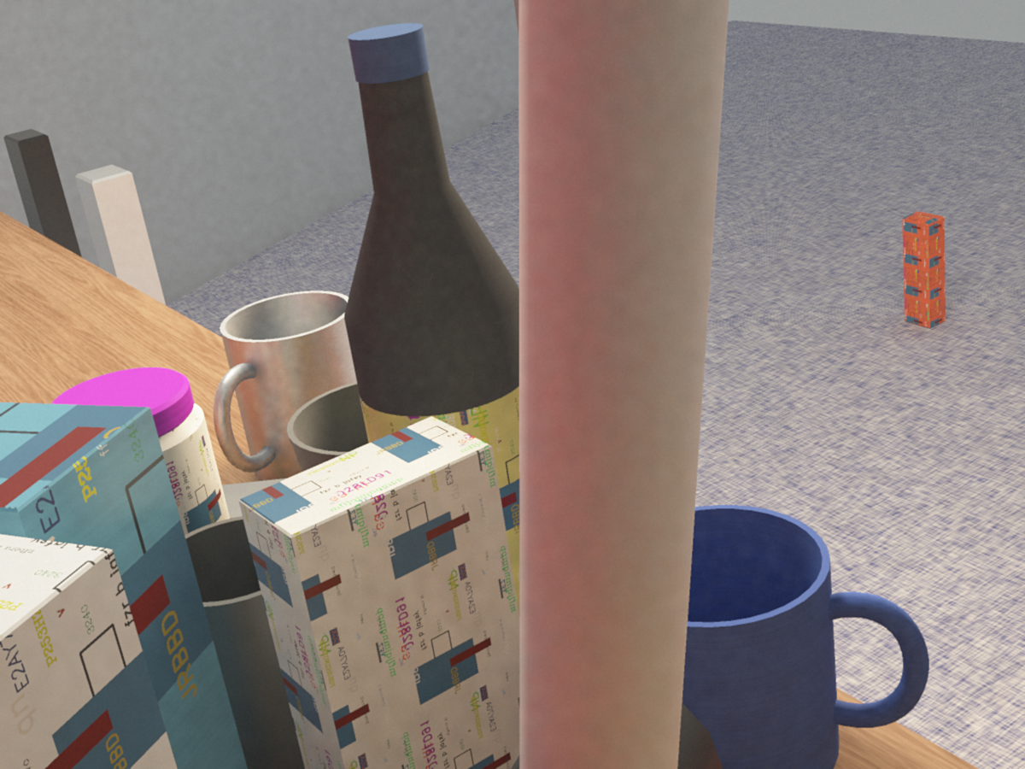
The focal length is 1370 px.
Question: Which is the closer of the two, pixel 951,461 or pixel 578,665?
Answer: pixel 578,665

Question: Quick one: the mug at 783,650 or pixel 209,312, which is farther out from the camera?
Answer: pixel 209,312

Question: How far is pixel 512,173 from where the picture was taken? In inches, please. Just the number.
Answer: 184.7

Question: Estimate how far from the lens pixel 159,394 is. In inches, please. Just the number.
Answer: 26.2

Question: Depth reading at pixel 524,617? In inches, please. Just the number.
Answer: 13.4

Question: How far is the mug at 783,650 to pixel 951,461? In inches, please. Just the number.
Answer: 82.5

